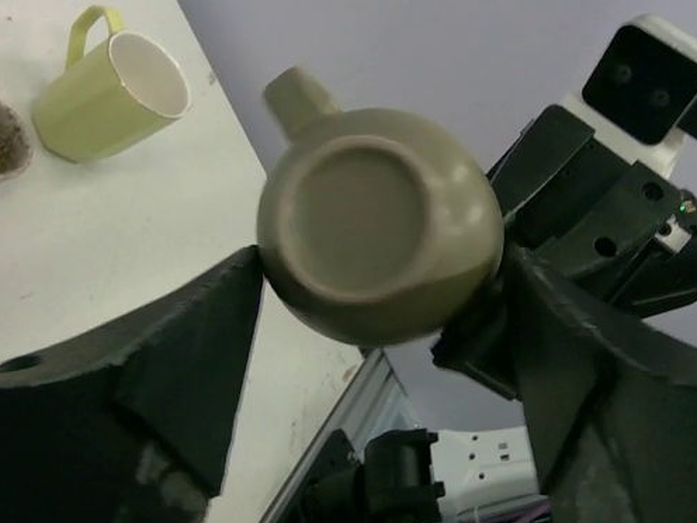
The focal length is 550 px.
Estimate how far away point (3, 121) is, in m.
0.408
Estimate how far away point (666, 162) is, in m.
0.227
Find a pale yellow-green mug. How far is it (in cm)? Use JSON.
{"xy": [121, 92], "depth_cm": 42.5}
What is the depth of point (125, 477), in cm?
8.0
